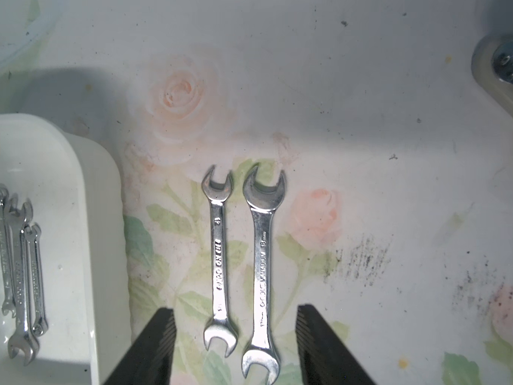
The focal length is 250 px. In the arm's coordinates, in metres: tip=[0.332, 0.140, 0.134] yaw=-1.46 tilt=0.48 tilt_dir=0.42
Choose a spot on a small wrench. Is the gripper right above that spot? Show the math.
Small wrench: at (22, 341)
Where the gripper would land: (251, 233)
Offset right in the image ≈ -0.225 m
Offset up in the image ≈ -0.107 m
Image right, in the arm's axes = (cos(yaw), sin(yaw)) = (cos(-1.46), sin(-1.46)) = (0.111, -0.994)
Image up, in the arm's axes = (-sin(yaw), cos(yaw)) = (0.994, 0.111)
Move = offset right × image right + offset up × image up = -0.225 × (0.111, -0.994) + (-0.107) × (0.994, 0.111) = (-0.131, 0.212) m
Target = tip + move = (0.332, 0.140) + (-0.131, 0.212) = (0.201, 0.352) m
Length of the move = √((-0.131)² + 0.212²) = 0.249 m
Lined up (within 0.02 m)? 0.249 ≥ 0.02, so no
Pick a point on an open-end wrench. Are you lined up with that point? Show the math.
Open-end wrench: at (32, 232)
Where the gripper would land: (251, 233)
Offset right in the image ≈ -0.213 m
Offset up in the image ≈ -0.006 m
Image right, in the arm's axes = (cos(yaw), sin(yaw)) = (cos(-1.46), sin(-1.46)) = (0.111, -0.994)
Image up, in the arm's axes = (-sin(yaw), cos(yaw)) = (0.994, 0.111)
Move = offset right × image right + offset up × image up = -0.213 × (0.111, -0.994) + (-0.006) × (0.994, 0.111) = (-0.030, 0.211) m
Target = tip + move = (0.332, 0.140) + (-0.030, 0.211) = (0.302, 0.351) m
Length of the move = √((-0.030)² + 0.211²) = 0.213 m
Lined up (within 0.02 m)? 0.213 ≥ 0.02, so no
